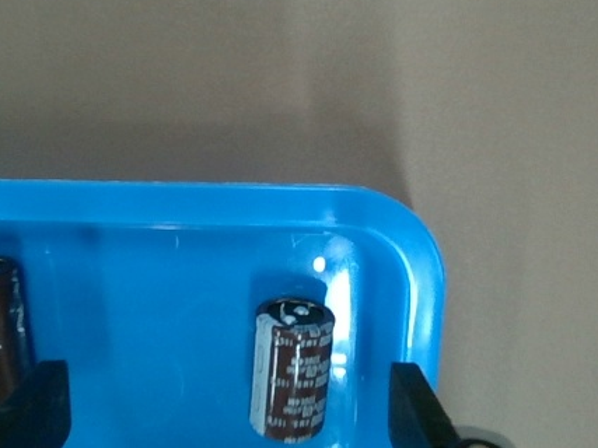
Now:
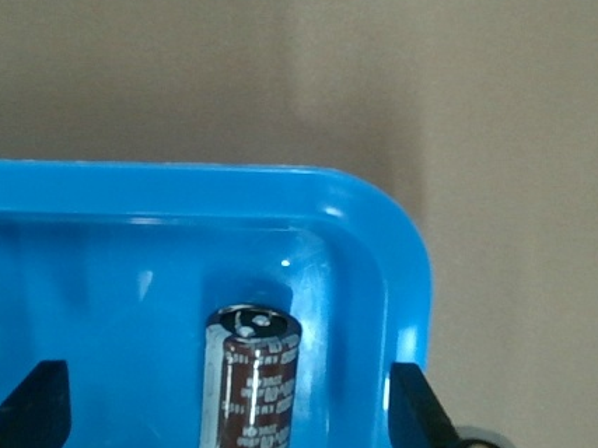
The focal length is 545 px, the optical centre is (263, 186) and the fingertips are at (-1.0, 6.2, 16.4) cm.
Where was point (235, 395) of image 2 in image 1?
[281, 372]
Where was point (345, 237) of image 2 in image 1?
[370, 242]
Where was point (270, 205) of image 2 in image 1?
[307, 216]
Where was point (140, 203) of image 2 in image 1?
[193, 216]
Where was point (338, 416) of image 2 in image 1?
[365, 393]
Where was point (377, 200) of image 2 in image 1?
[399, 213]
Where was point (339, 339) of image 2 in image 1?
[367, 327]
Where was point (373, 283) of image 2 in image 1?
[395, 281]
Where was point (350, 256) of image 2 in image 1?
[375, 258]
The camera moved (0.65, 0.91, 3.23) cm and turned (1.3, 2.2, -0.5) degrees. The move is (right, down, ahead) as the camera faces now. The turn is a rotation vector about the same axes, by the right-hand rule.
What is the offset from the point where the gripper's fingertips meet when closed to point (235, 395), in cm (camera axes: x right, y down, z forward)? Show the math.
In image 1: (281, 372)
Lens distortion: small
Corrected for the turn = (281, 372) rotated by (-1.3, -2.2, 0.5) degrees = (258, 386)
Disparity in x = 258 - 235 = 23 px
Pixels from centre = 258 - 263 = -5 px
Depth = (focal length · move right - pixels from centre · move ahead) / disparity = (545 · 0.65 - (-5) · 3.23) / 23 = (354.25 - (-16.15)) / 23 = 370.4 / 23 = 16.1 cm
Right of the camera = (x - centre x) · depth / focal length = (235 - 263) · 16.1 / 545 = -0.8 cm
Down from the camera = (y - centre y) · depth / focal length = (395 - 186) · 16.1 / 545 = 6.2 cm
From the fingertips = (right, down, depth) - fingertips = (-0.8, 6.2, 16.1) - (-1.0, 6.2, 16.4) = (0.2, 0.0, -0.3) cm
If I closed now, would that point be between the fingertips? yes
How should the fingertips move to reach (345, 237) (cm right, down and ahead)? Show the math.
In image 1: (370, 242)
Lens distortion: small
Corrected for the turn = (370, 242) rotated by (-1.3, -2.2, 0.5) degrees = (348, 255)
Disparity in y = 255 - 237 = 18 px
Pixels from centre = 255 - 186 = 69 px
Depth = (focal length · move down - pixels from centre · move ahead) / disparity = (545 · 0.91 - 69 · 3.23) / 18 = (495.95 - 222.87) / 18 = 273.08 / 18 = 15.2 cm
Right of the camera = (x - centre x) · depth / focal length = (345 - 263) · 15.2 / 545 = 2.3 cm
Down from the camera = (y - centre y) · depth / focal length = (237 - 186) · 15.2 / 545 = 1.4 cm
From the fingertips = (right, down, depth) - fingertips = (2.3, 1.4, 15.2) - (-1.0, 6.2, 16.4) = (3.3, -4.8, -1.2) cm
If I closed now, would that point be between the fingertips? no
